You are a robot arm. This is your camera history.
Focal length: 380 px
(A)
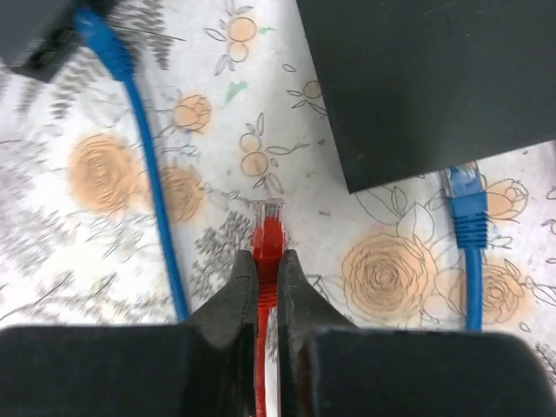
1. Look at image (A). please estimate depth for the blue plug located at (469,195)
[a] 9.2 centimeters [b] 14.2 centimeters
b
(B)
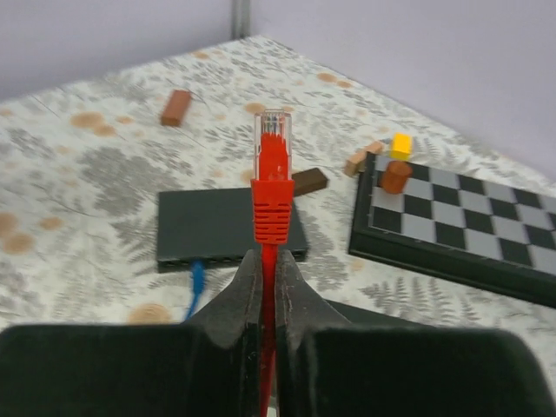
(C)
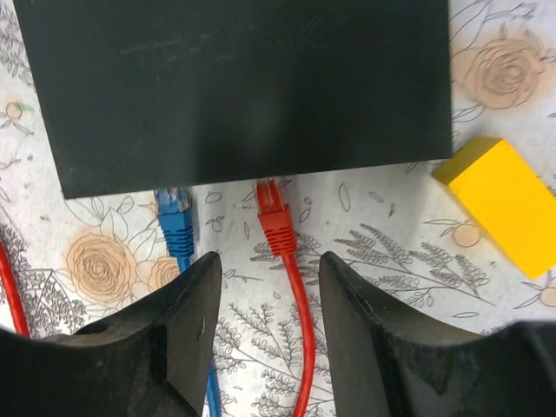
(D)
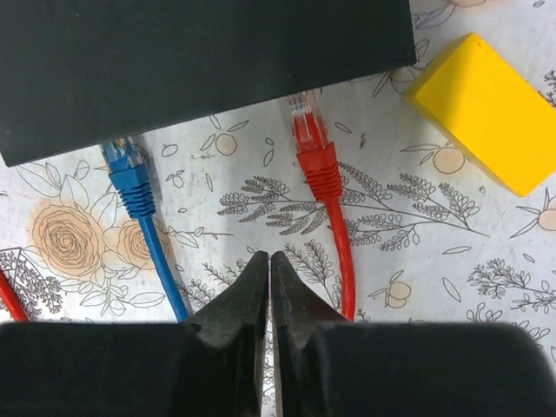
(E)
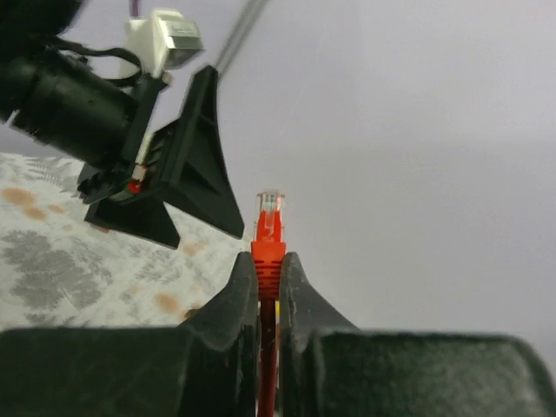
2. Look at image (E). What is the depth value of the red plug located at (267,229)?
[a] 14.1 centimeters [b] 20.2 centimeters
a
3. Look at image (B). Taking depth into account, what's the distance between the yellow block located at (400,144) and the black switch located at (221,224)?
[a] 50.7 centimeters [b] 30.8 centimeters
b
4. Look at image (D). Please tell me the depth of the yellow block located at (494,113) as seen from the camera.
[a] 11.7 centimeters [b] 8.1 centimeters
a
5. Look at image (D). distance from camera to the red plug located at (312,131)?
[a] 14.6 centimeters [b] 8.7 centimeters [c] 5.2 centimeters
a
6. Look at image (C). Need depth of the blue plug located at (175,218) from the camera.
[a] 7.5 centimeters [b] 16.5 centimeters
b
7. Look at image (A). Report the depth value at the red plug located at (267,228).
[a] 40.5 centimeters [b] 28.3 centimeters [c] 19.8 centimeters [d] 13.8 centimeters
d
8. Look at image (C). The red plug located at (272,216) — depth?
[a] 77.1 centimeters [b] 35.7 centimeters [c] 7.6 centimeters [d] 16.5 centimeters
d
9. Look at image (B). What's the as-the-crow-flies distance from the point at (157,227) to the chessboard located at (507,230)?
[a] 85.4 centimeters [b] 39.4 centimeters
b
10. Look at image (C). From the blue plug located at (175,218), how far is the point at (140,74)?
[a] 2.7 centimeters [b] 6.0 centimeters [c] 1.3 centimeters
b
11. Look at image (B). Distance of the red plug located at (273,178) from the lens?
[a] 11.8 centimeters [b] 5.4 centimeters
a
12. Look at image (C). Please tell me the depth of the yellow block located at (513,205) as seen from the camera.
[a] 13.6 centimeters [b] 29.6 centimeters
a
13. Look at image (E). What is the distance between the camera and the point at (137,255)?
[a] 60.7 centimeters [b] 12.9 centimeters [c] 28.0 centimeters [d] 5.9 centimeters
a
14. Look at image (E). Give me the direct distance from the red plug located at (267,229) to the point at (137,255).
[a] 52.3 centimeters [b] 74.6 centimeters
a
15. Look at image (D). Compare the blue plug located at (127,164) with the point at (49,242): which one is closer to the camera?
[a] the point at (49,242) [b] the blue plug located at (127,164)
b
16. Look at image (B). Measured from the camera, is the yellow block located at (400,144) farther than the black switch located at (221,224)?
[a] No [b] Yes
b
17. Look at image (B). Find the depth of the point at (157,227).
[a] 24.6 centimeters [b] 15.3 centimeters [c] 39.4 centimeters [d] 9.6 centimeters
c
